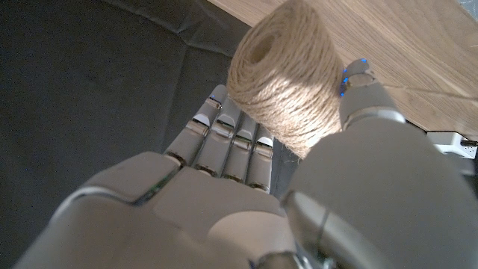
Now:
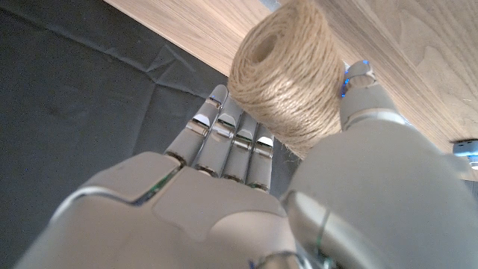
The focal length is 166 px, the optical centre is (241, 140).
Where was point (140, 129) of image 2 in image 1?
[174, 95]
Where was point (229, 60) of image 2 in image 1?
[268, 5]
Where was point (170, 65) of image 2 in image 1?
[201, 24]
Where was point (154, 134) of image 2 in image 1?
[187, 100]
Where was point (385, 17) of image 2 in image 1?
out of view
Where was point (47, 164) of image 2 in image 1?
[91, 130]
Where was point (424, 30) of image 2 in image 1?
out of view
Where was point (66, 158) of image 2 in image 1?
[106, 125]
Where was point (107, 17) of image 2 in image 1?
out of view
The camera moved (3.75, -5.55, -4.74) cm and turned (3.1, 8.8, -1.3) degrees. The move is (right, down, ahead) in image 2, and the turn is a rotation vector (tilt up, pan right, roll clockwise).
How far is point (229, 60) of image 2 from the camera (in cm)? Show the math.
Match in image 1: (268, 5)
Lens distortion: small, but non-square pixels can throw off triangulation
Estimated depth ≈ 41.1 cm
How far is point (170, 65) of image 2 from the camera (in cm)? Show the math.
Match in image 1: (201, 24)
Lens distortion: small, but non-square pixels can throw off triangulation
Estimated depth ≈ 43.4 cm
